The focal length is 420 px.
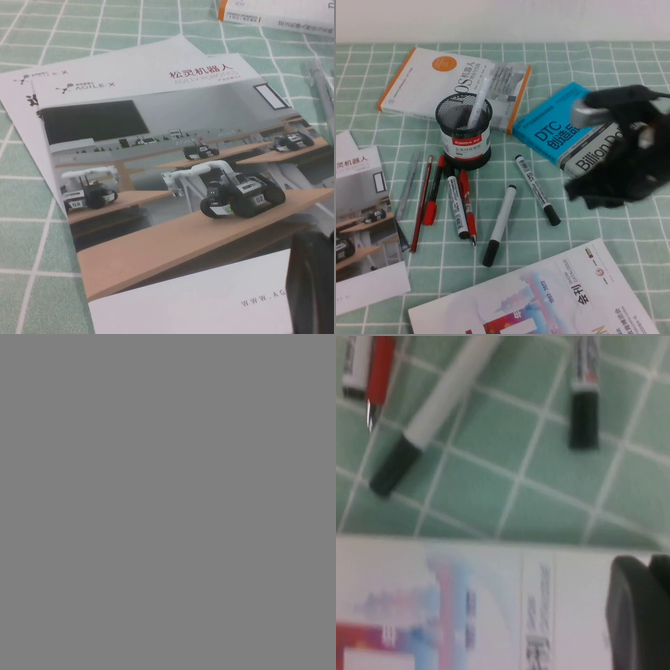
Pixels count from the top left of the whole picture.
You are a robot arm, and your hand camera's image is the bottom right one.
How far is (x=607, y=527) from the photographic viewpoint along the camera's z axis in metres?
0.249

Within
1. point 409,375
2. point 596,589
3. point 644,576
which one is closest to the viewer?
point 644,576

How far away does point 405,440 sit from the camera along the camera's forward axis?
0.252 meters

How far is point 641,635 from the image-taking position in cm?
7.1

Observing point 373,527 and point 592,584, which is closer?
point 592,584

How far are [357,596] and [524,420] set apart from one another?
150mm

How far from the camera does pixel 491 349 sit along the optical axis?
0.815 ft

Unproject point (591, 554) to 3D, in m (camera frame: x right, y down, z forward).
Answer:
(0.049, 0.028, 0.237)

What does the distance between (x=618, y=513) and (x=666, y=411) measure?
0.063m

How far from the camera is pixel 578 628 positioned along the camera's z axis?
24.0 cm

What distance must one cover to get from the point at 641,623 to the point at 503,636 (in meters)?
0.179

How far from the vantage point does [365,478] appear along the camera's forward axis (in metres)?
0.269

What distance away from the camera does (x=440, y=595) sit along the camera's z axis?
25.0 cm

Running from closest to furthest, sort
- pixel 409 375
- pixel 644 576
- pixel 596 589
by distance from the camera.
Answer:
1. pixel 644 576
2. pixel 596 589
3. pixel 409 375

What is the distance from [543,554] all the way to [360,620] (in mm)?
121

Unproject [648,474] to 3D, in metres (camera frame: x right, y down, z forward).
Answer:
(0.082, -0.016, 0.247)

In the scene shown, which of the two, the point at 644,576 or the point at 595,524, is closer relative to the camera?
the point at 644,576

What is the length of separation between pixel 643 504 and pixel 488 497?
8.9 cm

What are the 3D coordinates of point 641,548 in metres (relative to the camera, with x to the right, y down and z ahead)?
(0.079, 0.026, 0.247)

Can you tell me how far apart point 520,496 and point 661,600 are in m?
0.175

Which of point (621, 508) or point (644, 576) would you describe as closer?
point (644, 576)

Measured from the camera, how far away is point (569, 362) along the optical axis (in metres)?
0.253

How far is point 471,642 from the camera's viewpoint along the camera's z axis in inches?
9.71
